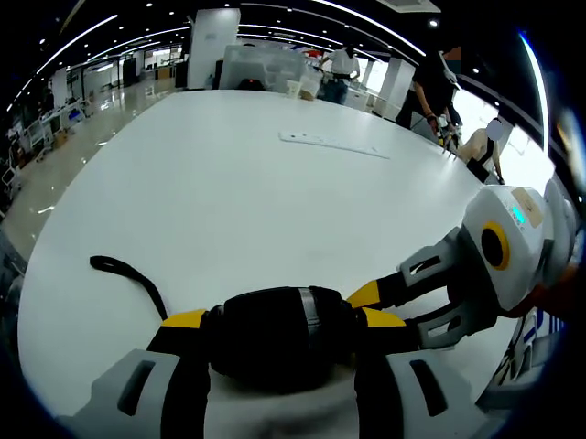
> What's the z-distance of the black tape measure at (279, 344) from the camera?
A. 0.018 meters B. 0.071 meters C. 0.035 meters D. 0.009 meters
B.
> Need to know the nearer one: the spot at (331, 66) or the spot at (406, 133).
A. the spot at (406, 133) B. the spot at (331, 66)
A.
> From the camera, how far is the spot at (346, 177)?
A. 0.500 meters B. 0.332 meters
B.
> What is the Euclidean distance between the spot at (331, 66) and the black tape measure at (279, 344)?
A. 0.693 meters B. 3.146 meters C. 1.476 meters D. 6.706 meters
B.
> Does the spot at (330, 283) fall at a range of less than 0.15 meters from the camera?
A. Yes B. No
B.
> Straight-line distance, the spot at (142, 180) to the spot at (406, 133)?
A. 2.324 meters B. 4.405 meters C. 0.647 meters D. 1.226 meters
D.
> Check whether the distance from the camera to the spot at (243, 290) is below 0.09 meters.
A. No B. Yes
A.
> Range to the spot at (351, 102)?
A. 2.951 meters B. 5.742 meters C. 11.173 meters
A.
